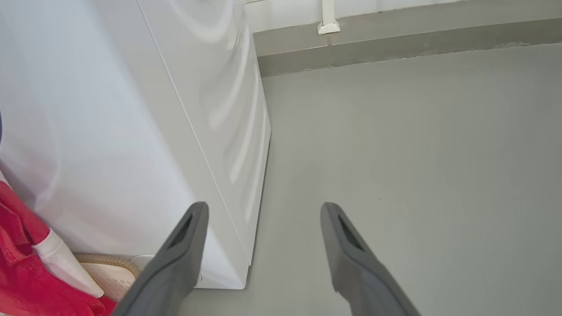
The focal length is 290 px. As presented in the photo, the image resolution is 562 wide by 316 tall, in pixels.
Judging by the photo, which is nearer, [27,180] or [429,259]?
[27,180]

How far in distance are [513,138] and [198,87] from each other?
615 mm

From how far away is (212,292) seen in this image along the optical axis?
1.448 ft

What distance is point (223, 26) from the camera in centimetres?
38.0

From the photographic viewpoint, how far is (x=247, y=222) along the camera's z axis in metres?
0.448

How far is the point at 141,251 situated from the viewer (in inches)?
13.89

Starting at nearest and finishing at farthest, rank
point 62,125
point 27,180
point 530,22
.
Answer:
point 62,125 < point 27,180 < point 530,22

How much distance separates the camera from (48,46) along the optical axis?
0.554ft

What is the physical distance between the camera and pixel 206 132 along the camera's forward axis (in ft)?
0.994

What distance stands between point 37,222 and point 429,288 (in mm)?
508

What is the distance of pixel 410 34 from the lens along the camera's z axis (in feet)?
2.843

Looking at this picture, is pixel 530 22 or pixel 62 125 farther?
pixel 530 22

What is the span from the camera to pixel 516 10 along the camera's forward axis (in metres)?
0.867

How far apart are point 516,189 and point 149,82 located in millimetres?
587

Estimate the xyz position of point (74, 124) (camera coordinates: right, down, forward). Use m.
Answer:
(-0.166, -0.027, 0.212)

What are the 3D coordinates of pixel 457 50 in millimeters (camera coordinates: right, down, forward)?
(510, -313, 869)

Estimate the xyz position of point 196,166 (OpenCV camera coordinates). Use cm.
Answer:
(-8.5, 0.8, 27.6)

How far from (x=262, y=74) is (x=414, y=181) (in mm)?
581

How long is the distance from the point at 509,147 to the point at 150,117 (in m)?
0.647

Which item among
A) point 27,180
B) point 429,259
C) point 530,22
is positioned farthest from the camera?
point 530,22

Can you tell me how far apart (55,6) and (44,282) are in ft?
1.132

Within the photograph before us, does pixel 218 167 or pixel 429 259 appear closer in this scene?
pixel 218 167

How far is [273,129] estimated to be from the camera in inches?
28.83
